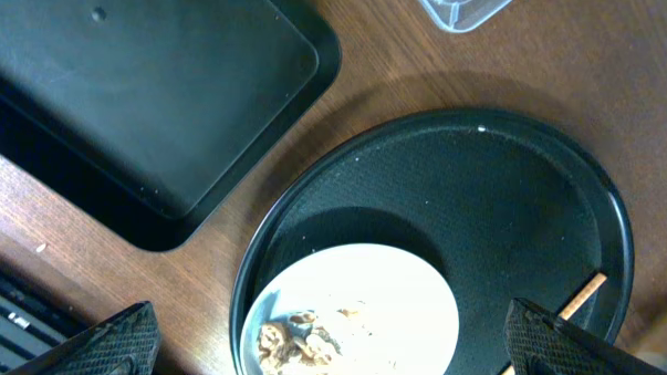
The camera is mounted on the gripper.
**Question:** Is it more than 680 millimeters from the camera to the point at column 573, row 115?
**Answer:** No

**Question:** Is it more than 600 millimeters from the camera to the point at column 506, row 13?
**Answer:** No

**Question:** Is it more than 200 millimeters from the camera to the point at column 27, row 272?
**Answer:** Yes

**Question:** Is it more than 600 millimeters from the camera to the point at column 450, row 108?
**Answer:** No

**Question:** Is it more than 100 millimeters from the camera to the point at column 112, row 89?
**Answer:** Yes

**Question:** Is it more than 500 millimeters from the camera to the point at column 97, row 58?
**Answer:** No

